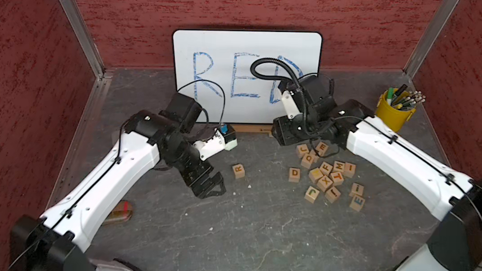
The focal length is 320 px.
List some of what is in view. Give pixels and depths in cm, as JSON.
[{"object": "wooden block blue E", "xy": [357, 202], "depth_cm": 88.6}, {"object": "wooden block letter X", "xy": [324, 183], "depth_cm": 91.5}, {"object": "wooden block purple i", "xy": [333, 193], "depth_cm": 90.1}, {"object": "wooden block green J", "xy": [312, 192], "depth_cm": 90.0}]
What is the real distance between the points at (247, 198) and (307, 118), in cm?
38.6
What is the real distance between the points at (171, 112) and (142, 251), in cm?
42.9
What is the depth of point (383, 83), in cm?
120.1
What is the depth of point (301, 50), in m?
0.91
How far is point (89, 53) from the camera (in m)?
1.19
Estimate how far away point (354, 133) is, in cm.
54.9
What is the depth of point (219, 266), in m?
0.81
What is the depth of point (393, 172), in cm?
51.8
